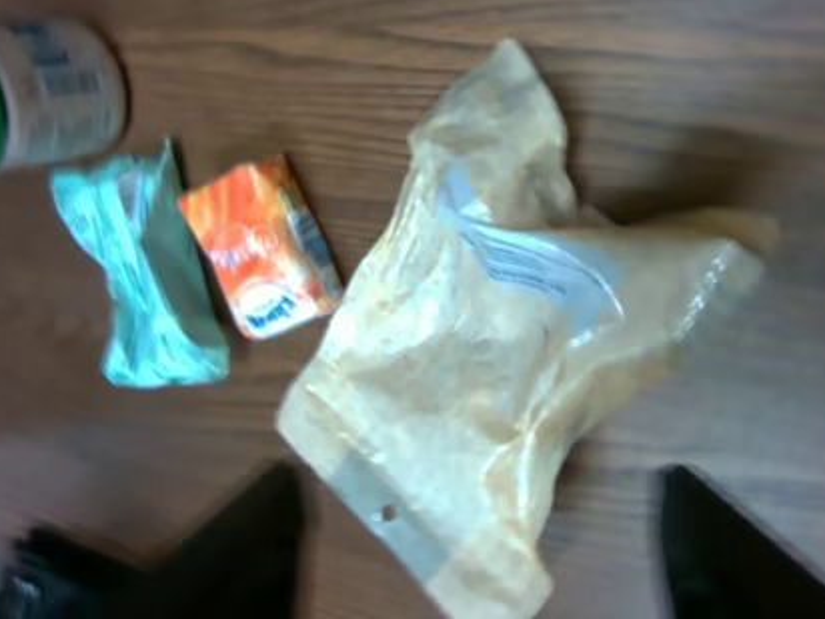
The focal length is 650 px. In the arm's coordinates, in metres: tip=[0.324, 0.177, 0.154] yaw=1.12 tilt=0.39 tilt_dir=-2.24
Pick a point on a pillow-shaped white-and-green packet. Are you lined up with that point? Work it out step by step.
Pillow-shaped white-and-green packet: at (113, 197)
Where the gripper would land: (664, 210)
Error right in the picture ~ -0.261 m
Error up in the picture ~ -0.017 m
Picture right, in the arm's axes = (cos(yaw), sin(yaw)) = (cos(1.12), sin(1.12)) = (0.436, 0.900)
Picture up, in the arm's axes = (-sin(yaw), cos(yaw)) = (-0.900, 0.436)
Move = error right * picture right + error up * picture up = -0.261 * (0.436, 0.900) + (-0.017) * (-0.900, 0.436) = (-0.098, -0.242) m
New position = tip + move = (0.324, 0.177) + (-0.098, -0.242) = (0.226, -0.065) m
Distance to move = sqrt((-0.098)**2 + (-0.242)**2) = 0.261 m
Lined up (within 0.02 m)? 0.261 >= 0.02, so no
